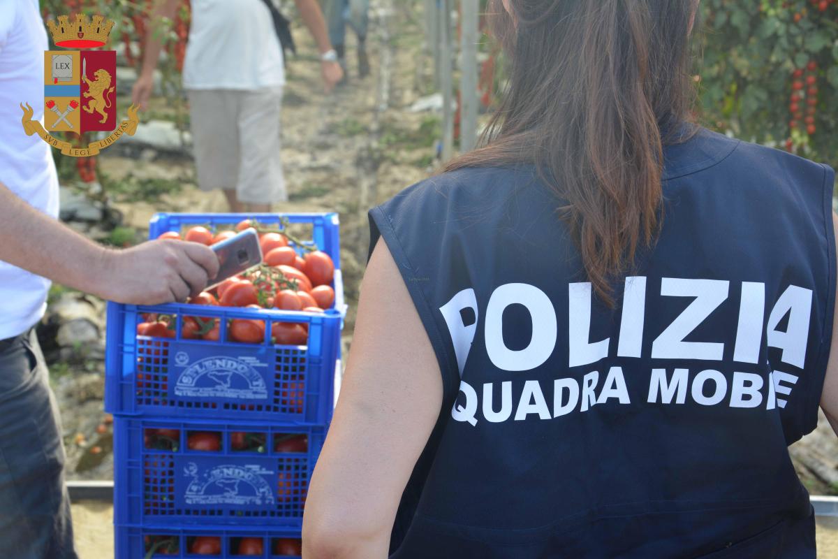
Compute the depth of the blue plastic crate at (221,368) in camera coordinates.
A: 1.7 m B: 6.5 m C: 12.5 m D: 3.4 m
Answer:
A
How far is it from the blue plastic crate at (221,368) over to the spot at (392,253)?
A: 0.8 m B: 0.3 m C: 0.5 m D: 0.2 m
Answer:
C
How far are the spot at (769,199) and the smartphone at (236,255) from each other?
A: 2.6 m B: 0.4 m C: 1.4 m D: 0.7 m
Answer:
D
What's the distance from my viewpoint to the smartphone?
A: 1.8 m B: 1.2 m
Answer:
A
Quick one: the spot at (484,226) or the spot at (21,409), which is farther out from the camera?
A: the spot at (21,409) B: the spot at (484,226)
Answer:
A
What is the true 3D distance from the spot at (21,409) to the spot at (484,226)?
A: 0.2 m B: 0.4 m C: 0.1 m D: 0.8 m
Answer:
D
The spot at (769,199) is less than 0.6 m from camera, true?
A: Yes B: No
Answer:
B
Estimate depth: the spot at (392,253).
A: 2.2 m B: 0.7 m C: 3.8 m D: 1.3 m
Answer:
D
